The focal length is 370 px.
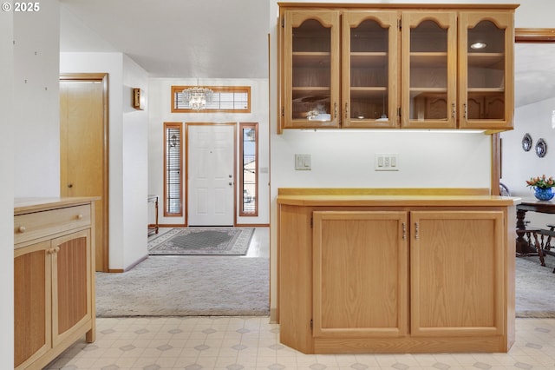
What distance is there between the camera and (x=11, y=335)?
1.43 metres

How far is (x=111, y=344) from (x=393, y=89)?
2356 mm

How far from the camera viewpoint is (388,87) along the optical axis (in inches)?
92.7

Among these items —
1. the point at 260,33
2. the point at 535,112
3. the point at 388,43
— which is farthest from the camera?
the point at 535,112

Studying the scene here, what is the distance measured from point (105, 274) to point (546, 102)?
7.69 meters

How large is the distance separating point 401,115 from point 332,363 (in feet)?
4.99

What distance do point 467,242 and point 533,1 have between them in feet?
6.28

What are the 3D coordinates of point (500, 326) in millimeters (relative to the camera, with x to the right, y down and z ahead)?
(1261, 796, 2105)

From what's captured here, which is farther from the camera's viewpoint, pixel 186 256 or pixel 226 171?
pixel 226 171

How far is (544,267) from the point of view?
4.21 meters

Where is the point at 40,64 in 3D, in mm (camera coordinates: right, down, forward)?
(-1671, -846, 2627)

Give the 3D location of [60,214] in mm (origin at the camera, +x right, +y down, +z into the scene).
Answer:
(-1114, 149, 1912)

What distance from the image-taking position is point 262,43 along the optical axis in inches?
151

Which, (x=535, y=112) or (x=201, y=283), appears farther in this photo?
(x=535, y=112)

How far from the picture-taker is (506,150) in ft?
26.1

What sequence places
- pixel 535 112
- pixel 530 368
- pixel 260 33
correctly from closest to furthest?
pixel 530 368 → pixel 260 33 → pixel 535 112

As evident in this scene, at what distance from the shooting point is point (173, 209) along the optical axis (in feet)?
23.7

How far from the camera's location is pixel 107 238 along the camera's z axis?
3.98 metres

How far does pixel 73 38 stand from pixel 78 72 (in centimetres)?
47

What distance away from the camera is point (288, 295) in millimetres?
2191

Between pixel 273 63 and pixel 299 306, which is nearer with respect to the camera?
pixel 299 306

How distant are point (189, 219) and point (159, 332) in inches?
190

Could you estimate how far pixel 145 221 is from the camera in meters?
4.57
